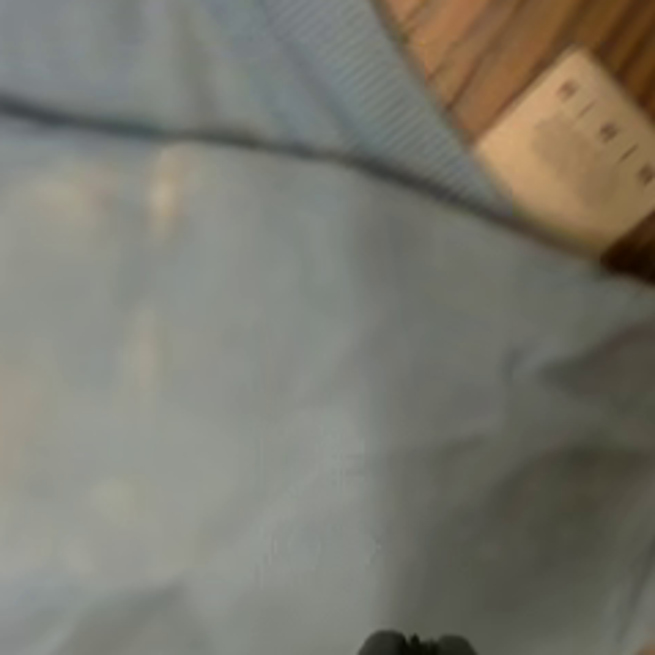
Relative to the camera, the white label sits at a depth of 0.136 m.
A gripper closing on the white label needs an opening of about 0.026 m.
The distance between the lens and the cloth at pixel 91,390 is 0.161 m.
In the real scene, the cloth at pixel 91,390 and the white label at pixel 579,154 are separated by 0.095 m, point to point.
